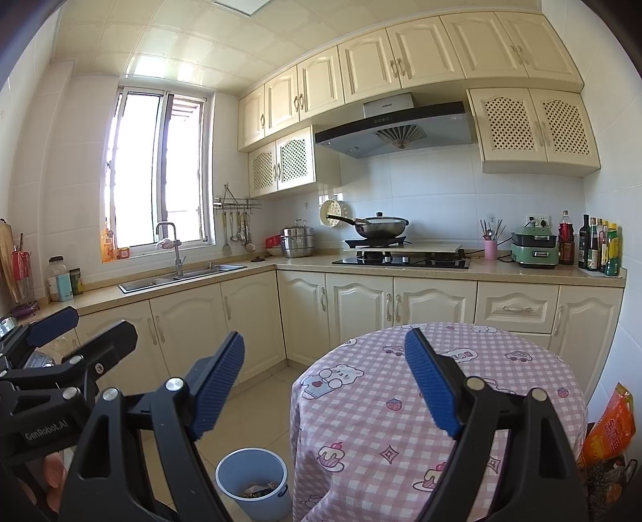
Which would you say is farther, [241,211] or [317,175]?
[241,211]

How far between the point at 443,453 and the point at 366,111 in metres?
1.583

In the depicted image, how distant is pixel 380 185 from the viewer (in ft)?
5.565

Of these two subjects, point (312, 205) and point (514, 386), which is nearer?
point (514, 386)

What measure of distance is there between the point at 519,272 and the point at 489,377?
727 millimetres

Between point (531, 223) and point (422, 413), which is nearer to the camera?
point (422, 413)

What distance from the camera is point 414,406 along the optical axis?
0.339 metres

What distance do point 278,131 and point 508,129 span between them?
1.566 meters

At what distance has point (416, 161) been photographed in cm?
150.4

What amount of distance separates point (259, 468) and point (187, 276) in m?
1.180

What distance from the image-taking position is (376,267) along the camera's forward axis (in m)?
1.225

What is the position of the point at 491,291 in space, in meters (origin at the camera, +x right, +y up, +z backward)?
(0.716, -0.097, -0.878)

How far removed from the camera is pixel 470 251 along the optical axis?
135.6 cm

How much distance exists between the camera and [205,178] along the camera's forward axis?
6.012ft

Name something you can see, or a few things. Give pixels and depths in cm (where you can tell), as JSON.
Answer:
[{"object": "pink checked cloth", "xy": [395, 428], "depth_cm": 29.8}, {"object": "orange snack bag", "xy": [610, 429]}]

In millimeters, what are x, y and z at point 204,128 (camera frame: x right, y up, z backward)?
(-1059, 1237, -1754)

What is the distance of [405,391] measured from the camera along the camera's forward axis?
38.5 cm

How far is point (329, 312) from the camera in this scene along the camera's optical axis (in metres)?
1.431
